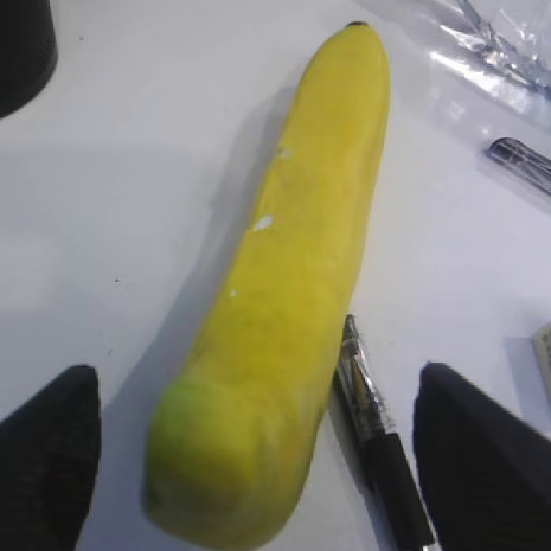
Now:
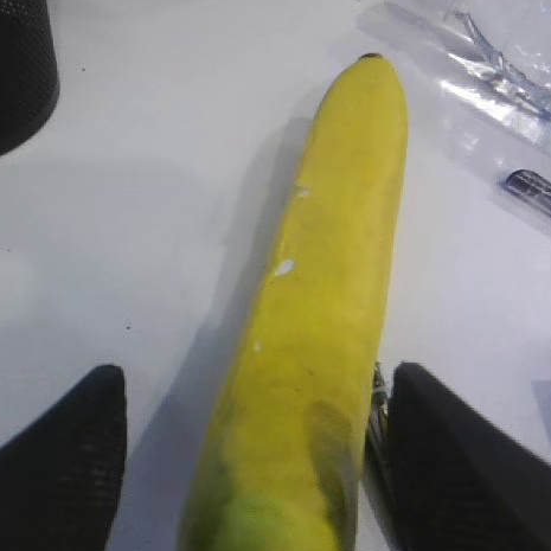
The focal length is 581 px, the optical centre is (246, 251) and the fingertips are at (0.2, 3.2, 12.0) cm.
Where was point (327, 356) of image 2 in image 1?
[298, 302]
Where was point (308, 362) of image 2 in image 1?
[279, 306]
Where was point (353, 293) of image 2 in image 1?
[328, 246]
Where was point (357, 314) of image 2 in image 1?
[330, 265]
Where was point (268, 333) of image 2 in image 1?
[244, 281]
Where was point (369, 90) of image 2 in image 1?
[353, 56]
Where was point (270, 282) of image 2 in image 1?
[249, 236]
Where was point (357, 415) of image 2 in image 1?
[324, 355]
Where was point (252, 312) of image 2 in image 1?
[231, 263]
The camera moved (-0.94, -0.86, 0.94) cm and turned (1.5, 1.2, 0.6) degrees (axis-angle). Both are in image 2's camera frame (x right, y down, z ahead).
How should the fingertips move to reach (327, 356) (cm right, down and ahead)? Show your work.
Same point in image 1: (298, 302)
Lens distortion: small
With the camera's turn undone = (298, 302) rotated by (-1.5, -1.2, -0.6) degrees = (286, 317)
Shift in x = 286 - 327 = -41 px
Pixels from centre = 286 - 246 = 40 px
Depth = (focal length × move right - pixels from centre × move ahead) / shift = (581 × (-0.94) - 40 × 0.94) / (-41) = (-546.14 - 37.6) / (-41) = -583.74 / (-41) = 14.2 cm
Right of the camera = (x - centre x) × depth / focal length = (327 - 246) × 14.2 / 581 = 2.0 cm
Down from the camera = (y - centre y) × depth / focal length = (356 - 251) × 14.2 / 581 = 2.6 cm
Offset = (right, down, depth) - fingertips = (2.0, 2.6, 14.2) - (0.2, 3.2, 12.0) = (1.8, -0.6, 2.2) cm
Between the fingers? no
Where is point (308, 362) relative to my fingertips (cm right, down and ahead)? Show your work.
Same point in image 1: (279, 306)
Lens distortion: small
With the camera's turn undone = (279, 306) rotated by (-1.5, -1.2, -0.6) degrees = (268, 321)
Shift in y = 321 - 362 = -41 px
Pixels from centre = 321 - 251 = 70 px
Depth = (focal length × move down - pixels from centre × move ahead) / shift = (581 × (-0.86) - 70 × 0.94) / (-41) = (-499.66 - 65.8) / (-41) = -565.46 / (-41) = 13.8 cm
Right of the camera = (x - centre x) × depth / focal length = (308 - 246) × 13.8 / 581 = 1.5 cm
Down from the camera = (y - centre y) × depth / focal length = (362 - 251) × 13.8 / 581 = 2.6 cm
Offset = (right, down, depth) - fingertips = (1.5, 2.6, 13.8) - (0.2, 3.2, 12.0) = (1.3, -0.6, 1.8) cm
Between the fingers? no
